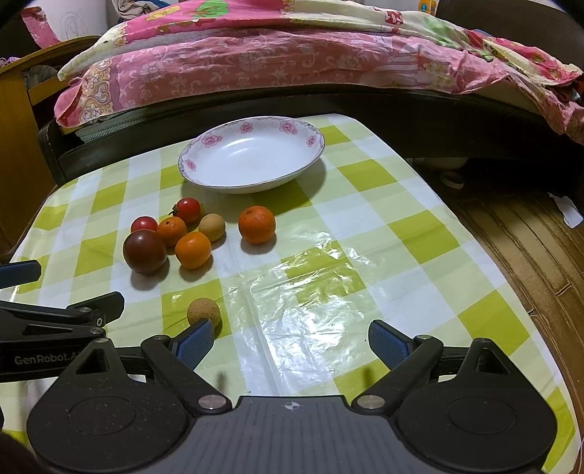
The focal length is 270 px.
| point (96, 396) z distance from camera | 0.046 m |
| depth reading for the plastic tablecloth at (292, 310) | 0.202 m |
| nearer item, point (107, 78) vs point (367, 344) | point (367, 344) |
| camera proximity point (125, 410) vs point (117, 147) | point (125, 410) |
